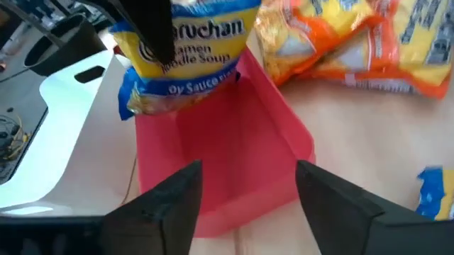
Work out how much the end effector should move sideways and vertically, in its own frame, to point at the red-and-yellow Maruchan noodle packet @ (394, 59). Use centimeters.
It's 12.4 cm right and 4.6 cm up in the gripper's frame.

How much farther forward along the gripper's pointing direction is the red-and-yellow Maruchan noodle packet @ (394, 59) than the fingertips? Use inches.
About 3.8 in.

